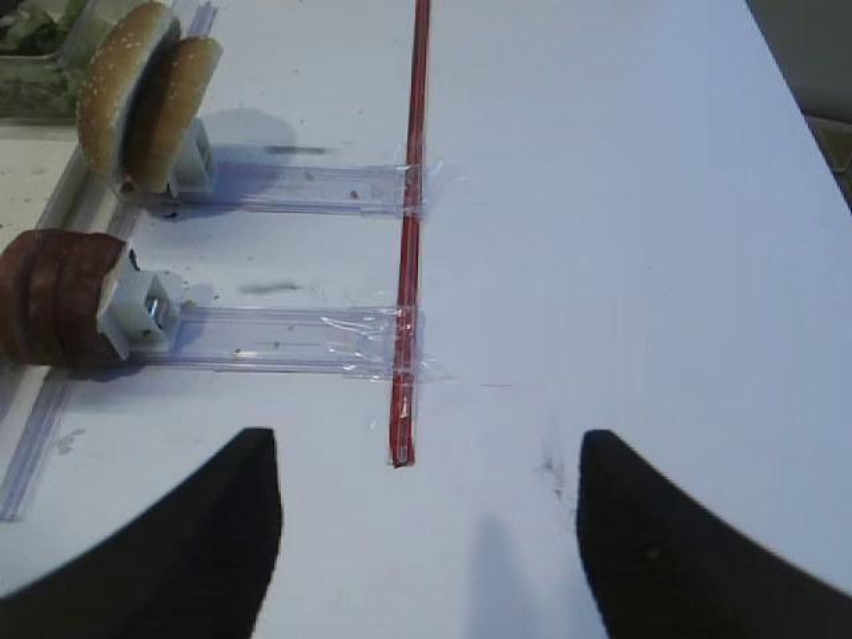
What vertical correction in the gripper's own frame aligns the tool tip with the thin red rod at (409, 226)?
down: 2.7 centimetres
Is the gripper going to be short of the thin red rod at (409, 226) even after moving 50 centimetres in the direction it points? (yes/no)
no
